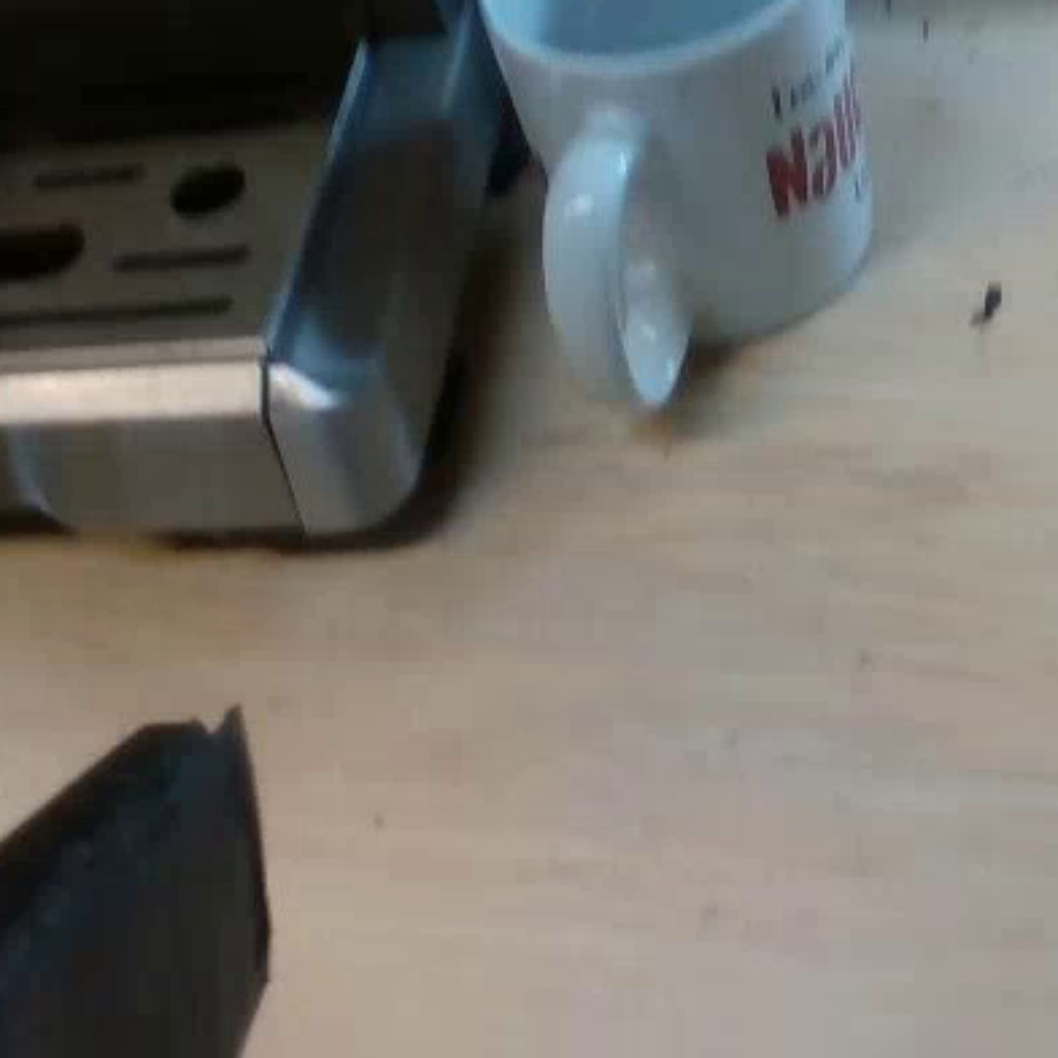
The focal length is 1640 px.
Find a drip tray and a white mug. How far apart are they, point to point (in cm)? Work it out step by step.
Drip tray: pixel (165, 330), depth ≈ 37.6 cm
White mug: pixel (665, 6), depth ≈ 41.3 cm
Offset across the image ≈ 14.0 cm
Depth offset = 41.3 − 37.6 = 3.7 cm
Straight-line distance = √(offset across the image² + depth offset²) = √(14.0² + 3.7²) = 14.5 cm
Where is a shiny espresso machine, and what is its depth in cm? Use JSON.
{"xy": [149, 87], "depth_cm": 43.8}
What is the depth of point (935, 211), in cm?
43.2
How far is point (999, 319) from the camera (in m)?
0.405
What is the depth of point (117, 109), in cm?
43.5
